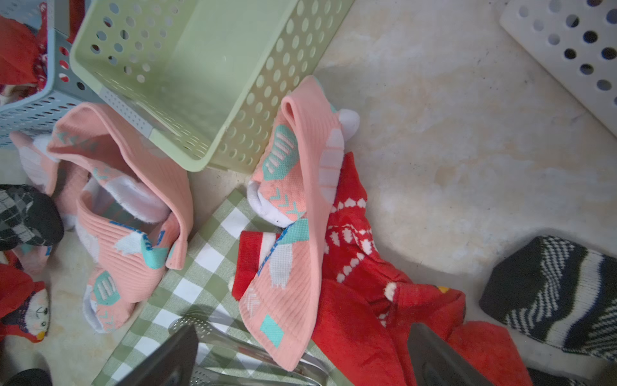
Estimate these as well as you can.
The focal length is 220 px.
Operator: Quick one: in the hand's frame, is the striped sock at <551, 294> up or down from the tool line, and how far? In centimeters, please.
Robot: down by 3.7 cm
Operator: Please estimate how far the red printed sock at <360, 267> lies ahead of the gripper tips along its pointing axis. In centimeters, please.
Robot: 9.3 cm
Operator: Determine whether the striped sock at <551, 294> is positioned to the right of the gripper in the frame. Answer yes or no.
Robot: yes
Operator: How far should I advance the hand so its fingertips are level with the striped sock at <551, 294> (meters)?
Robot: 0.054 m
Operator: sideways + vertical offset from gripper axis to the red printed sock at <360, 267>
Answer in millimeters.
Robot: right by 51 mm, down by 49 mm
